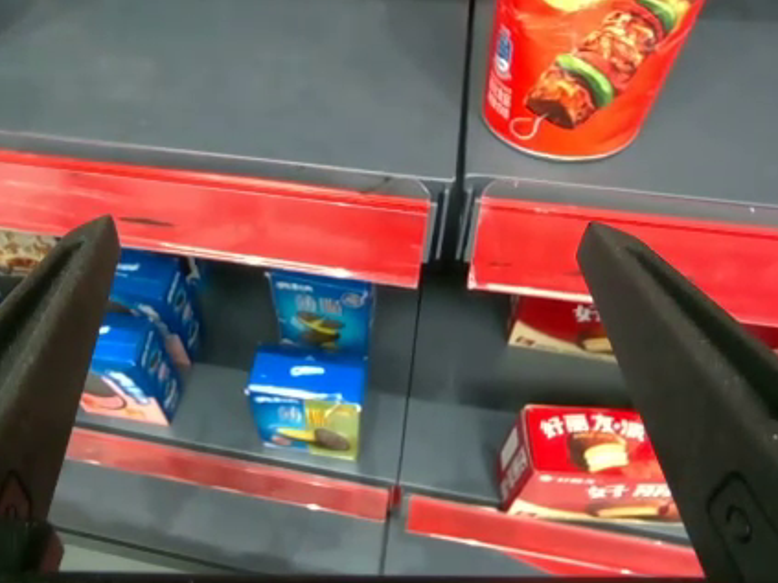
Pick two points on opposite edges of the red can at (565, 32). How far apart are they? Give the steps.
Real span ≈ 6.5 cm
Edge pixels: (495, 24), (680, 47)
Span in the image = √((680 - 495)² + (47 - 24)²) = 186 px
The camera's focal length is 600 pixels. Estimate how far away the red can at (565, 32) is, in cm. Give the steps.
Depth = focal length · real span / span in the image = 600 · 6.5 / 186 = 21.0 cm
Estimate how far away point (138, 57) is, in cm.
31.9
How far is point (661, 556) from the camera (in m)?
0.542
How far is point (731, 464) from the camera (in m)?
0.079
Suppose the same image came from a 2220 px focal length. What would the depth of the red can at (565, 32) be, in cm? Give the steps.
Depth = focal length · real span / span in the image = 2220 · 6.5 / 186 = 77.6 cm
